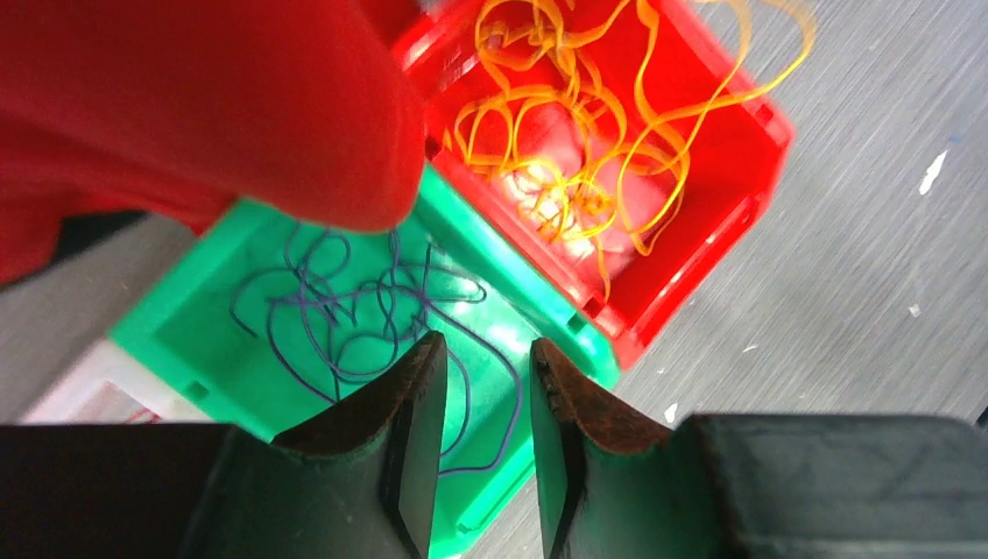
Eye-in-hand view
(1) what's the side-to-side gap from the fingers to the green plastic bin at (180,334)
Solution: 0.114 metres left.
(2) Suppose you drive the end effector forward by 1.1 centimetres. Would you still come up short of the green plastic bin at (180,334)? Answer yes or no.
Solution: Yes.
